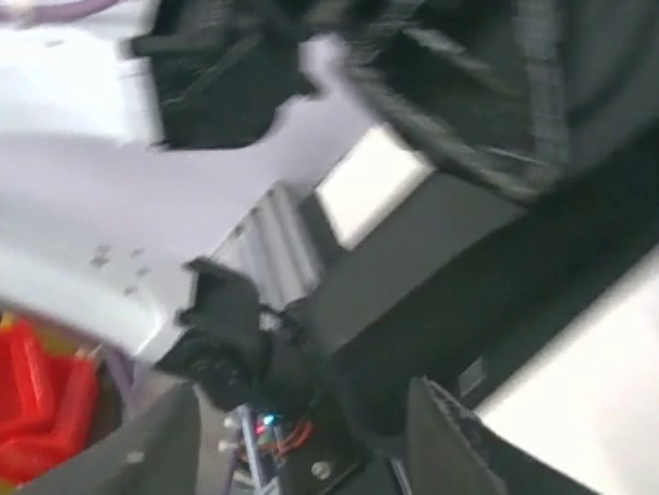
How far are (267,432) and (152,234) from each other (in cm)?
33.2

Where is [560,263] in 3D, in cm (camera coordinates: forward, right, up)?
(17.4, 5.6, -0.4)

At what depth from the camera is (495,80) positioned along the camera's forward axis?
8.27 inches

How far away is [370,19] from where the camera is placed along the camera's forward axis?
0.24 m

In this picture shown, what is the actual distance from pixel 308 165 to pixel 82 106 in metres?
0.50

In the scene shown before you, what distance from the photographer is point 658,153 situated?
0.17m

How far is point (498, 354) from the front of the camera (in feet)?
0.56

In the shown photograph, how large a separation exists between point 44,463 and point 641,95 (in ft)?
2.60

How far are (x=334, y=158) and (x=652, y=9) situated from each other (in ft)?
2.11

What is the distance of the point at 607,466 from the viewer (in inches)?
14.37

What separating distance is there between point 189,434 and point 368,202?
1.781ft

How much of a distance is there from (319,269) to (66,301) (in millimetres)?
274

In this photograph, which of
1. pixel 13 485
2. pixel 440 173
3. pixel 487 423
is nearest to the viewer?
pixel 440 173

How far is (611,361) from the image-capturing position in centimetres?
39.5

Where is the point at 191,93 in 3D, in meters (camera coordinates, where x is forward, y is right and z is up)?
(0.332, -0.064, 0.070)

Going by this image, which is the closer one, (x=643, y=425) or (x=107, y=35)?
(x=107, y=35)

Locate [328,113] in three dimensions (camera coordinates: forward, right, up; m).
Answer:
(0.801, -0.002, 0.147)

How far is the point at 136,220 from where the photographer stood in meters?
0.81

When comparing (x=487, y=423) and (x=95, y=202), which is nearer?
(x=487, y=423)

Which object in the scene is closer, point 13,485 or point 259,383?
point 259,383

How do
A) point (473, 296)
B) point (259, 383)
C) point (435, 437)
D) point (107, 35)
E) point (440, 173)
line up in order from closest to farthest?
point (435, 437) → point (473, 296) → point (440, 173) → point (107, 35) → point (259, 383)

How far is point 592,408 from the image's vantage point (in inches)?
15.30

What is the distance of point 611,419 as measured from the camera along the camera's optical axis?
0.38m
